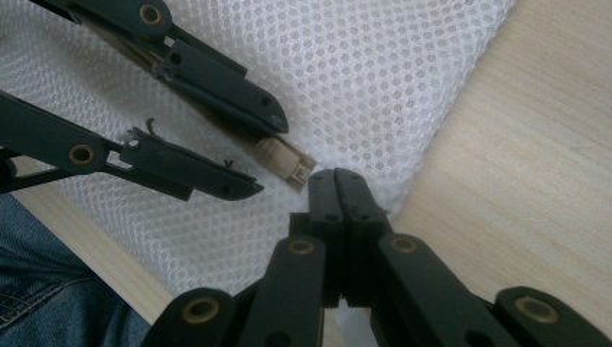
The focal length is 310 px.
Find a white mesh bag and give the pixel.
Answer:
[347,65]

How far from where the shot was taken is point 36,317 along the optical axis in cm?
20.9

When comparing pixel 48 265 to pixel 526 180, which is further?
pixel 48 265

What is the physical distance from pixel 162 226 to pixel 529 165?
5.23 inches

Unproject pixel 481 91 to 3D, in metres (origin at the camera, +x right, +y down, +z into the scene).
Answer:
(0.060, -0.028, 0.107)

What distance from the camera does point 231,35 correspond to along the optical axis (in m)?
0.121

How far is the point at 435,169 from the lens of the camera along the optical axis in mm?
109

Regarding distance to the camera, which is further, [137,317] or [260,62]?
[137,317]

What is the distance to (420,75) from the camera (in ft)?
0.349

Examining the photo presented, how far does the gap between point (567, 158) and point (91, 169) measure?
0.145 metres

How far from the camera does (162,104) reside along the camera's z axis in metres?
0.125

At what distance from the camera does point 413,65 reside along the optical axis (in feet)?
0.349

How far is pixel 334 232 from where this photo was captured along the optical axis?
0.226 feet

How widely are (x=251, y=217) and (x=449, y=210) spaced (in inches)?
2.74

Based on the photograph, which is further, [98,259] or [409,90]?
[98,259]

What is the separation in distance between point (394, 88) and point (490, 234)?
0.059 metres

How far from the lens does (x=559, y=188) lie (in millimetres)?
101

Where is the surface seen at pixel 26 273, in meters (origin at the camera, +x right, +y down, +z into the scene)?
(-0.207, 0.075, 0.231)
